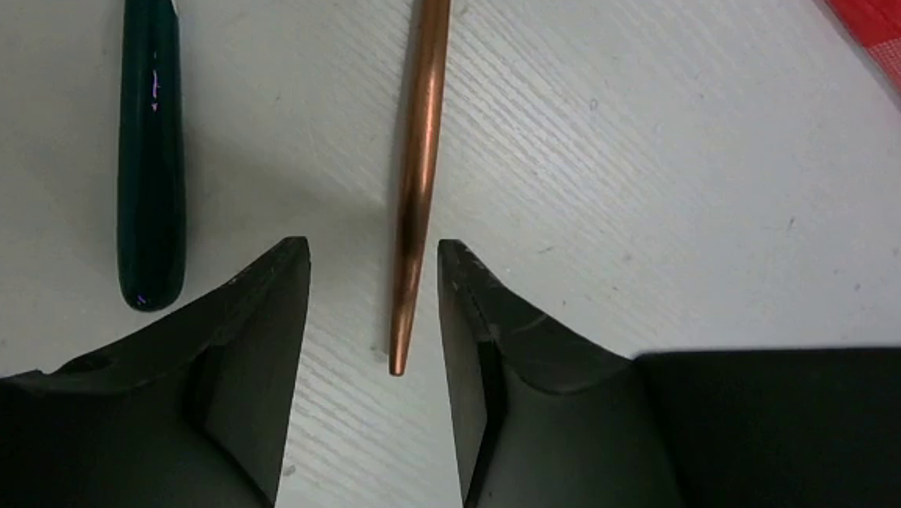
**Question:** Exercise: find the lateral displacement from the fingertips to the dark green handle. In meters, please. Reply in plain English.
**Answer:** The off-center distance of the dark green handle from the gripper centerline is 0.054 meters left.

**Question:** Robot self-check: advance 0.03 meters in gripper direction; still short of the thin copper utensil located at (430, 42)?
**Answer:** Yes.

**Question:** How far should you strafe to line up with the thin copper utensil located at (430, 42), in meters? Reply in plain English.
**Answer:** The TCP must translate sideways to align with the thin copper utensil located at (430, 42), by 0.013 meters right.

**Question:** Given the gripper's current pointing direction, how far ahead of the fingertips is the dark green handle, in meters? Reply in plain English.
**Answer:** The dark green handle lies ahead of the gripper tips, along the gripper axis, by 0.011 meters.

